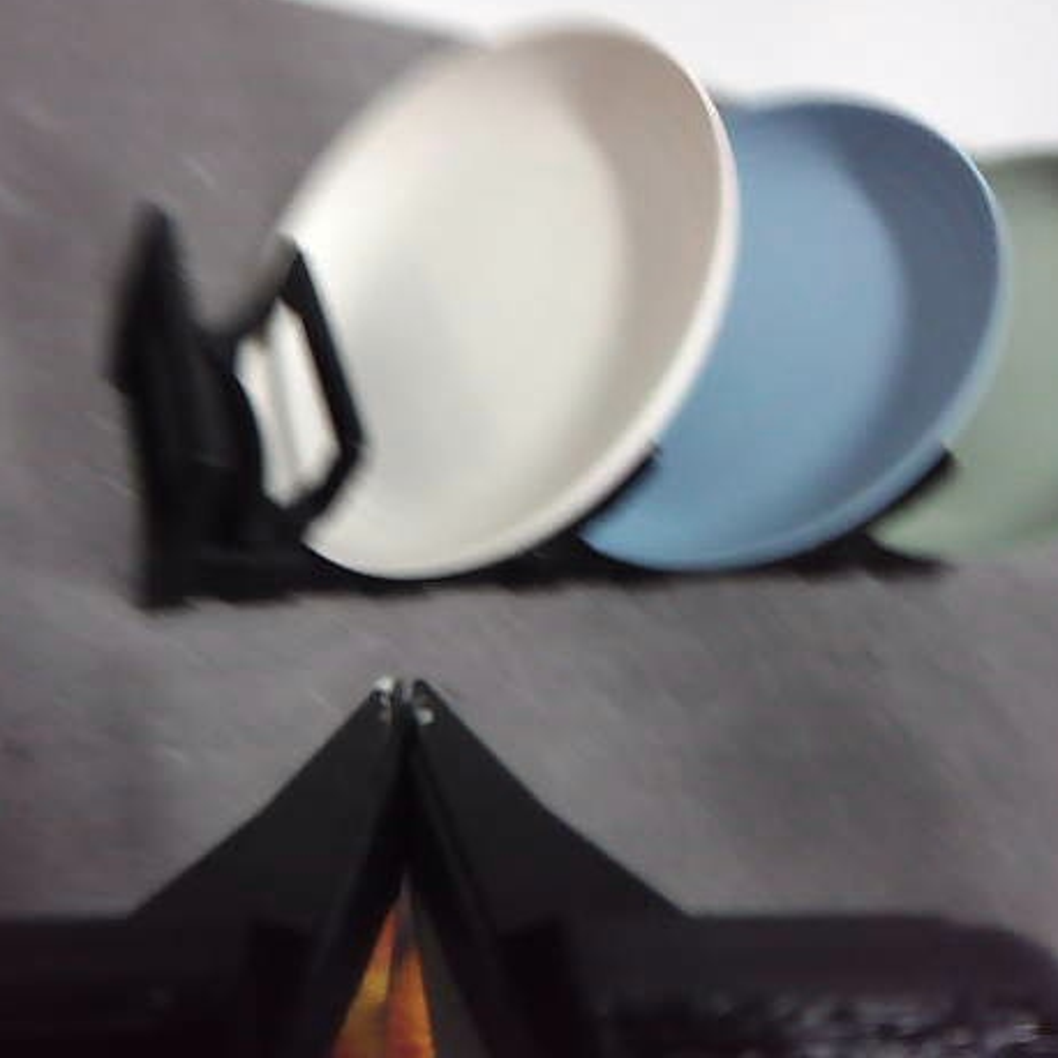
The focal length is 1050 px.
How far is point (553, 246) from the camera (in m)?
0.37
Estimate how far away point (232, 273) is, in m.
0.49
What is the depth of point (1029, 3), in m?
0.90
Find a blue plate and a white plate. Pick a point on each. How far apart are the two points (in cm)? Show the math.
Blue plate: pixel (860, 336), depth: about 39.9 cm
White plate: pixel (516, 227), depth: about 38.7 cm
Gap across the image: about 13.7 cm
Depth gap = 39.9 - 38.7 = 1.2 cm
Total distance = sqrt(gap across the image^2 + depth gap^2) = sqrt(13.7^2 + 1.2^2) = 13.8 cm
